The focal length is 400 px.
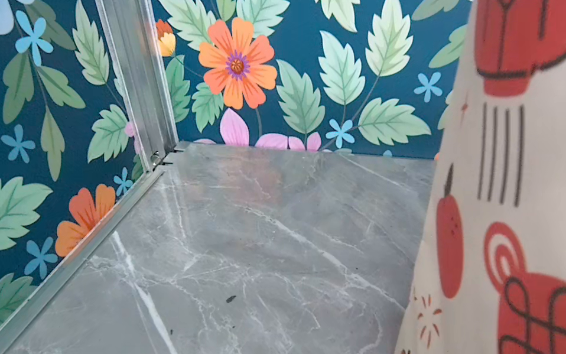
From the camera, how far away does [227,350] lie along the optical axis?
0.747ft

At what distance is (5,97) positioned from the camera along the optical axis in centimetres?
34.0

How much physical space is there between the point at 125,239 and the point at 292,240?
0.136 meters

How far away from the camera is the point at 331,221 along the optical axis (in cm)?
33.1

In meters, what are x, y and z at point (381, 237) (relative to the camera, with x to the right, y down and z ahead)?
(0.079, 0.047, 0.311)

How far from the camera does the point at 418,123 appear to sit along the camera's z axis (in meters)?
0.441

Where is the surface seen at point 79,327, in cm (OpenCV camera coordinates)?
(-13.1, 9.2, 25.1)

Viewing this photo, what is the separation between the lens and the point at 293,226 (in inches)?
12.98

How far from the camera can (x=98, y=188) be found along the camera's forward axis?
44.0 cm

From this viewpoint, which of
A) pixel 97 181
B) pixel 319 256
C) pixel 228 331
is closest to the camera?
pixel 228 331

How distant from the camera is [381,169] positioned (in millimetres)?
400

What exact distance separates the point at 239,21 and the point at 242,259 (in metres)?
0.252

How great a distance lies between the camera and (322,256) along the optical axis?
0.295 m

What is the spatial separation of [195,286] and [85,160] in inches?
8.56

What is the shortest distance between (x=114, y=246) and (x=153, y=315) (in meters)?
0.087

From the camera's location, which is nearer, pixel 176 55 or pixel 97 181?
pixel 97 181

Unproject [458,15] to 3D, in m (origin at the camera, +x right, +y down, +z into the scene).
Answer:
(0.167, -0.138, 0.393)

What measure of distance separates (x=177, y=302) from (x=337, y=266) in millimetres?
115

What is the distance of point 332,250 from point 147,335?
0.142 m

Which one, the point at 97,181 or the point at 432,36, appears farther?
the point at 97,181

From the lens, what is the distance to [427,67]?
0.417 m

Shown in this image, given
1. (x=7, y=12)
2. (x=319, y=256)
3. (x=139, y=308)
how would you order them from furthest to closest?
(x=7, y=12) → (x=319, y=256) → (x=139, y=308)

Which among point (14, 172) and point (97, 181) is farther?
point (97, 181)
